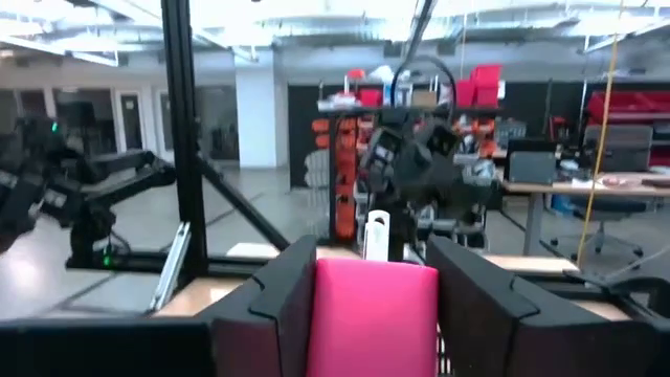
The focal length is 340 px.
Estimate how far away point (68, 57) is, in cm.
447.6
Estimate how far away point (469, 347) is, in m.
0.074
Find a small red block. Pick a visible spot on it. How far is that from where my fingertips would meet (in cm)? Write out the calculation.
Where the fingertips would meet: pixel (369, 248), depth ≈ 10.9 cm
Small red block: pixel (372, 315), depth ≈ 7.3 cm
Forward = object depth − fingertip depth = 7.3 − 10.9 = -3.6 cm
Right of the fingertips ≈ -0.3 cm
Down from the fingertips ≈ 0.9 cm
Straight-line distance = √(forward² + right² + down²) = √((-3.6)² + (-0.3)² + 0.9²) = 3.7 cm
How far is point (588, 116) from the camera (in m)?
3.823
